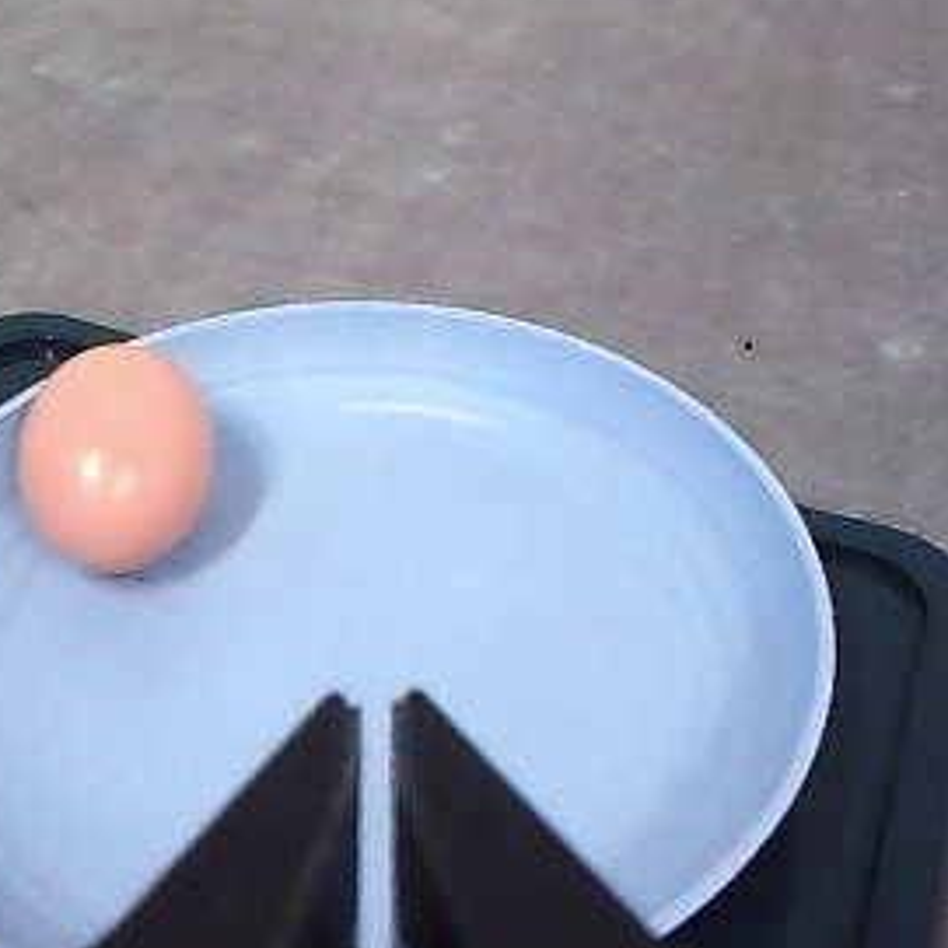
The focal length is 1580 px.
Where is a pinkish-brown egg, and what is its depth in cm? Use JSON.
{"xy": [117, 435], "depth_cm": 33.9}
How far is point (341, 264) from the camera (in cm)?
46.6
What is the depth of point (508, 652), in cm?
33.5
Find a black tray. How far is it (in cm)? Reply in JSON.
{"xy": [823, 932], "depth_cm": 28.7}
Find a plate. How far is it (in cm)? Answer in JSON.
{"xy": [467, 505], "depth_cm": 36.8}
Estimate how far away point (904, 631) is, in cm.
34.3
